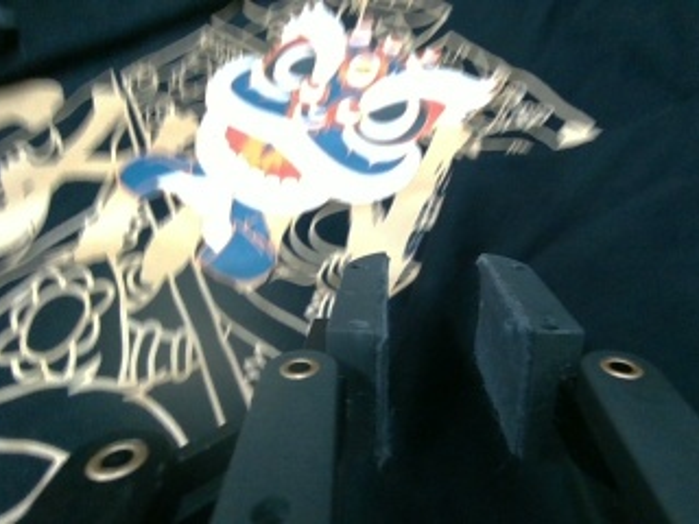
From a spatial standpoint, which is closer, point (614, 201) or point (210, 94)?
point (614, 201)

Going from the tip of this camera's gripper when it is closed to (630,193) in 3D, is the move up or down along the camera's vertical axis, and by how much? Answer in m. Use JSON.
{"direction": "up", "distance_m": 0.025}

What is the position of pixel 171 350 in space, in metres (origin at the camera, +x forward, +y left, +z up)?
(0.128, 0.046, -0.023)

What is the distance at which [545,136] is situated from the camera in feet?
0.452

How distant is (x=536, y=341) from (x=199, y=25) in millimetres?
189

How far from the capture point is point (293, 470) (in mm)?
51

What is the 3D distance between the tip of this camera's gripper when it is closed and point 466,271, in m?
0.017

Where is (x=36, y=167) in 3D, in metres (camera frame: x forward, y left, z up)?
(0.172, 0.107, 0.033)

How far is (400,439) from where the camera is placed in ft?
0.348

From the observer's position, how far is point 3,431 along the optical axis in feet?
0.411

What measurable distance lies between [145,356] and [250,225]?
0.147 feet

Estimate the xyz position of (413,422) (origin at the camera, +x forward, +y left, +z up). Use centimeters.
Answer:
(10.7, -1.5, -3.7)

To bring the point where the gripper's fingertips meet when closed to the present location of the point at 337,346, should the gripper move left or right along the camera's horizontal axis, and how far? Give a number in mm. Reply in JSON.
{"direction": "left", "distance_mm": 21}

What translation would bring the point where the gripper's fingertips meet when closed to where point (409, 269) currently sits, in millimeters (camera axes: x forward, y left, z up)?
(15, 3, 4)

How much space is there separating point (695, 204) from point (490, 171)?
0.183ft

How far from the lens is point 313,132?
0.156 meters

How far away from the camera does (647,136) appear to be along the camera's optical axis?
0.132 m

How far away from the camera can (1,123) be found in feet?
0.615

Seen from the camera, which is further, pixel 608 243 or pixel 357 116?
pixel 357 116

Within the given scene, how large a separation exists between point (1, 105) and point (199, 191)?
0.337 feet

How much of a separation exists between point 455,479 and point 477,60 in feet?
0.432

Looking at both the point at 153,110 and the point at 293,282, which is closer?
the point at 293,282

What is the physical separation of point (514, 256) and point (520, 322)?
5.4 centimetres

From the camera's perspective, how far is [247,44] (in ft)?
0.606

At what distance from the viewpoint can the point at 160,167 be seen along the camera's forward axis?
6.34 inches
